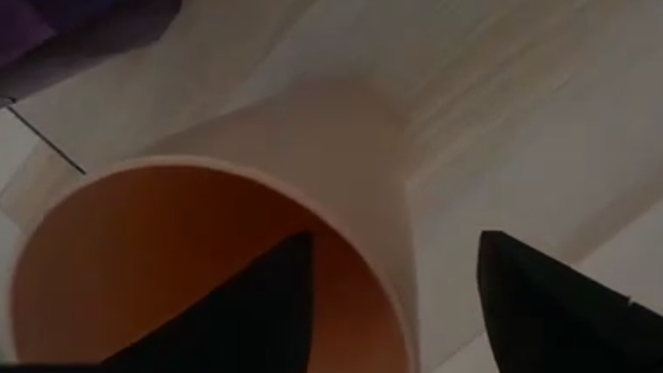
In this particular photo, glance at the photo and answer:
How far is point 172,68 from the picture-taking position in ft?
0.74

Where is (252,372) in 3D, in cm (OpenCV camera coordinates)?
(-0.9, 2.1, 6.5)

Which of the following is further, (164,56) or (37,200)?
(37,200)

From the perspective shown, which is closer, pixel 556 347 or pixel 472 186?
pixel 556 347

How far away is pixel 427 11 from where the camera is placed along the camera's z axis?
0.21 meters

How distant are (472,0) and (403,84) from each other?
0.132 feet

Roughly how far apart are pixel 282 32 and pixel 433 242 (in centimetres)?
12.7

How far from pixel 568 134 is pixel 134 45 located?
18.4 centimetres

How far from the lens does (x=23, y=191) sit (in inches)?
12.08

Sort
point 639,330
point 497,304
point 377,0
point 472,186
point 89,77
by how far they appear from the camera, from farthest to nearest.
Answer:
point 472,186 → point 89,77 → point 377,0 → point 497,304 → point 639,330

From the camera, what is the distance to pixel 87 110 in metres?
0.24

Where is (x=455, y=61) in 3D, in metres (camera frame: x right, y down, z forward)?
(0.048, -0.049, 0.215)

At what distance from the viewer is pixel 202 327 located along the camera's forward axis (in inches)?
2.68

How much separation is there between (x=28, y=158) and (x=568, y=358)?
0.978ft

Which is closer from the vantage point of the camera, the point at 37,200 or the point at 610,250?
the point at 610,250

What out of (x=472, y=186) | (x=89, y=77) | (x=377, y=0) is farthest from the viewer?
(x=472, y=186)

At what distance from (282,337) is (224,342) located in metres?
0.02

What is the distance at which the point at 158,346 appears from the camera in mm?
64

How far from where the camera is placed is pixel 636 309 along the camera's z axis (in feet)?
0.23

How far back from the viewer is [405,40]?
210 mm

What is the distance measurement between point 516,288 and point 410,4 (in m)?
0.15

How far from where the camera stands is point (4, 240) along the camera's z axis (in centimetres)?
32.0

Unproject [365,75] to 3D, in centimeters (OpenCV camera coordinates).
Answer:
(1.3, -4.3, 21.6)
